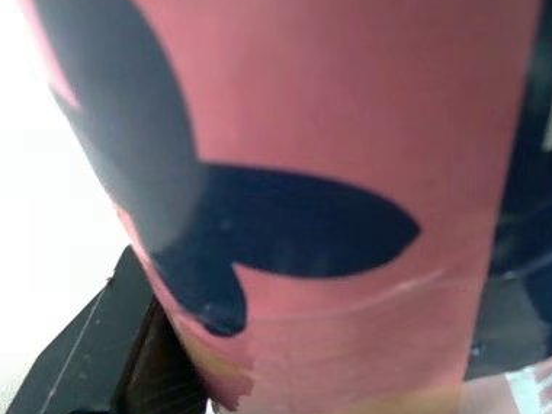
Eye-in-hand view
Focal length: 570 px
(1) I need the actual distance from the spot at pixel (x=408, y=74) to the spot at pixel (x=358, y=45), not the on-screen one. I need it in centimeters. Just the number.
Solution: 0.4
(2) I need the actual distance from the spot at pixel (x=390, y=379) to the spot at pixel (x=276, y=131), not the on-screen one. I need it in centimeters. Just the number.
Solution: 2.8
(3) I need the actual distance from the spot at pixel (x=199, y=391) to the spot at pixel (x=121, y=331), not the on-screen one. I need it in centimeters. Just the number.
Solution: 1.7
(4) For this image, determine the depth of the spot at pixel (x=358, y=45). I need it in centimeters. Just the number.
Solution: 3.7
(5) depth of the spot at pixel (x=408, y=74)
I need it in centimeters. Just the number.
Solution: 3.8
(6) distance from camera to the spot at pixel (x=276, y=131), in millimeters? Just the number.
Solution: 43
